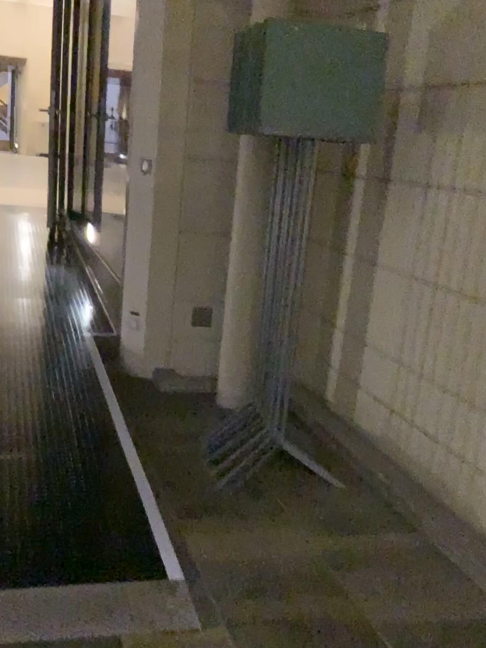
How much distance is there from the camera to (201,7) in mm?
4548

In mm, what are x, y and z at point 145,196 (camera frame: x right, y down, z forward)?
(-546, -711, 4770)

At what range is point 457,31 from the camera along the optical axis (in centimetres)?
350

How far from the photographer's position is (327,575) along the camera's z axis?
2.78 metres

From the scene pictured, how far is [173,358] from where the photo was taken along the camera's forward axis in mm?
4911

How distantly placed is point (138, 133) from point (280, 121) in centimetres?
167

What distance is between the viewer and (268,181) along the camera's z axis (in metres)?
4.19

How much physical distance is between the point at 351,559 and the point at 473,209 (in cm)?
145

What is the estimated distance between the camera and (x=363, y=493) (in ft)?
11.6

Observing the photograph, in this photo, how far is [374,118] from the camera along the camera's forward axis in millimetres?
3807

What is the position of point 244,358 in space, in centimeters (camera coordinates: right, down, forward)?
(1, 18, 438)

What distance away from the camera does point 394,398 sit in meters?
3.91

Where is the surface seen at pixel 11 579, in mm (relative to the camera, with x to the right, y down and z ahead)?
(-702, 775, 2491)

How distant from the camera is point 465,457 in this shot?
131 inches

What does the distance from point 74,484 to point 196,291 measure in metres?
2.01

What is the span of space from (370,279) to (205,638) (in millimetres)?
2272

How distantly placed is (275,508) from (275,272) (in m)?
1.35

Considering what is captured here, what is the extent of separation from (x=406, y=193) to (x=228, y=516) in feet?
5.61
